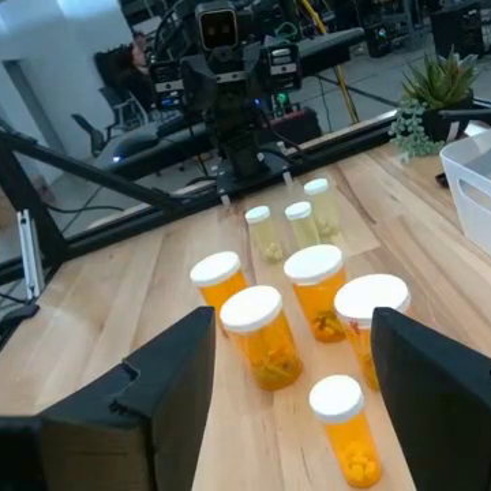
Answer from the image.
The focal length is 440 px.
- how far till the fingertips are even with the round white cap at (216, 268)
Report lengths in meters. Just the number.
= 0.258
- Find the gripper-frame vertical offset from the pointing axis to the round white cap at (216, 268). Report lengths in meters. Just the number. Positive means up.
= -0.095
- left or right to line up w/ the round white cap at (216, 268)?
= left
